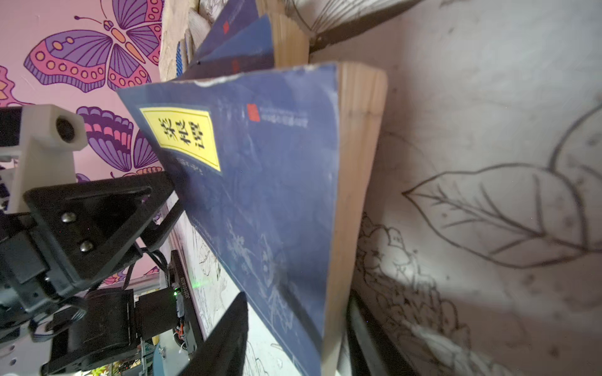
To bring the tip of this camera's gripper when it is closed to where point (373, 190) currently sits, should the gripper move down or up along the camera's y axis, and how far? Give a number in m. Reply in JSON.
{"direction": "up", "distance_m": 0.048}

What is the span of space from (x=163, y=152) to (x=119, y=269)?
0.10 m

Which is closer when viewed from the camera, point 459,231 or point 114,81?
point 459,231

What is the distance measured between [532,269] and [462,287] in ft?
0.06

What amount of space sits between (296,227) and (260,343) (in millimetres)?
144

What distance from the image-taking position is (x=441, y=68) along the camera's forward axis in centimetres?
6.5

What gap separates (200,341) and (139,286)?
1.593 ft

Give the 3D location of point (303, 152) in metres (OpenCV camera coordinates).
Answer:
(0.002, -0.009, 0.063)

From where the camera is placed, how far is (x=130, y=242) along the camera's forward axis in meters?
0.15

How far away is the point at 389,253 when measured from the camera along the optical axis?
83 mm

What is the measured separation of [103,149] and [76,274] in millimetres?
467

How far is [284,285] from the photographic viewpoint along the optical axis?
98 mm

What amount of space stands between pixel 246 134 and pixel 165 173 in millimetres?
117

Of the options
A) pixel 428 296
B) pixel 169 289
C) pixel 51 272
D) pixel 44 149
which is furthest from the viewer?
pixel 169 289

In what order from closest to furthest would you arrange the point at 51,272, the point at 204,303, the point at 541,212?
the point at 541,212
the point at 51,272
the point at 204,303

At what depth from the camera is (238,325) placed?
77mm

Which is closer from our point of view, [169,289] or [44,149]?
[44,149]

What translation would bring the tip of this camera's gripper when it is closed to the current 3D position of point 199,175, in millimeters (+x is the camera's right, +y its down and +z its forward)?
(-63, -55, 46)

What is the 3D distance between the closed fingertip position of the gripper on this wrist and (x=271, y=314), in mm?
33

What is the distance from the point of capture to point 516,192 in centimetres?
5.5

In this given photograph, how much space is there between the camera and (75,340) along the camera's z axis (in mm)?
266

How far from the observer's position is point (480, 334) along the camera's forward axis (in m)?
0.06

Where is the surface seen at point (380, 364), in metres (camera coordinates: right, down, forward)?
(0.024, 0.047, 0.059)

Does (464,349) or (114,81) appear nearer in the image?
(464,349)

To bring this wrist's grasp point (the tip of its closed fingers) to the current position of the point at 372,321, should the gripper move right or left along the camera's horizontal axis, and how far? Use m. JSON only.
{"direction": "right", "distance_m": 0.028}

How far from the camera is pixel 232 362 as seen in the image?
2.98 inches

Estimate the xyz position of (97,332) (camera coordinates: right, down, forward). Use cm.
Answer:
(-25.8, 18.3, 27.5)
